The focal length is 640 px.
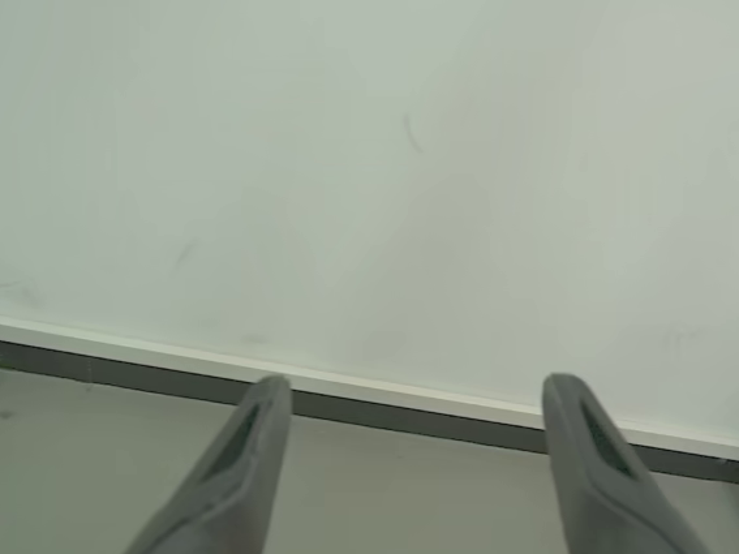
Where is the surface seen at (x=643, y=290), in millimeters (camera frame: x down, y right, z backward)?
(14, 309, -704)

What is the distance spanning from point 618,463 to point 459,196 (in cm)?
58.3

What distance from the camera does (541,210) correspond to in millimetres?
665

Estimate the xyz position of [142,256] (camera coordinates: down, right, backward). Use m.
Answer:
(-0.020, -0.238, -0.693)

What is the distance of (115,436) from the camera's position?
69.8cm

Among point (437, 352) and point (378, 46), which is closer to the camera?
point (378, 46)

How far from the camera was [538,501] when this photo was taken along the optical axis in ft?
2.40

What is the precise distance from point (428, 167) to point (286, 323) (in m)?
0.24

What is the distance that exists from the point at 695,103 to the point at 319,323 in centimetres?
44.3

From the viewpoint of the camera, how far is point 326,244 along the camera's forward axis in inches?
26.99

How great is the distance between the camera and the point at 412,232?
2.228 ft

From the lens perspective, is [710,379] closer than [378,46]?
No

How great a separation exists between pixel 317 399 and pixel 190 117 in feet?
1.12

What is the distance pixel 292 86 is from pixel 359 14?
0.09 metres

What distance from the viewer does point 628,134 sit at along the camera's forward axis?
0.63m

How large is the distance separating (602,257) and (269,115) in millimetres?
374

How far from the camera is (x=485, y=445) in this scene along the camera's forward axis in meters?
0.80

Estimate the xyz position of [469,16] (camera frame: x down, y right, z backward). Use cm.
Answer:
(-22.6, 8.9, -58.9)

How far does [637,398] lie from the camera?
2.530 ft

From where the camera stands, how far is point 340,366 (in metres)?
0.76
